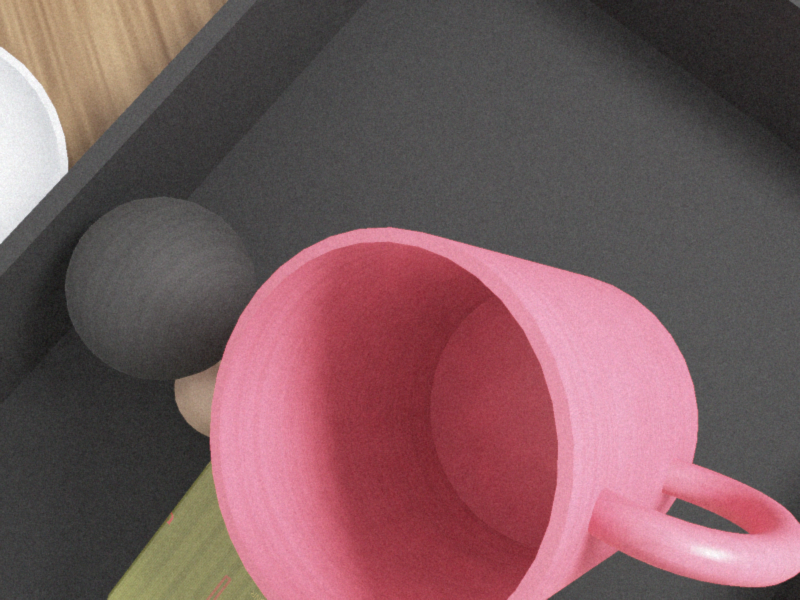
(1) Find the depth of the ball at (159, 287).
Solution: 24.9 centimeters
(2) Give the depth of the mug at (452, 432) relative to the camera.
Solution: 27.5 centimeters
(3) How much larger is the depth of the spot at pixel (480, 43) than that of the spot at pixel (119, 194)?
Solution: 6.3 centimeters
(4) Compute the depth of the spot at pixel (748, 397) in camera coordinates.
Solution: 32.9 centimeters
(5) What's the straight distance from the mug at (452, 432) over to the spot at pixel (119, 194)?
Solution: 14.7 centimeters
(6) Tell me how far into the scene the spot at pixel (358, 84) sits, measured from the camera.
Solution: 35.4 centimeters
(7) From where the camera sits, does the spot at pixel (432, 503) lie nearer than the spot at pixel (767, 286)? (Y/N)
Solution: Y
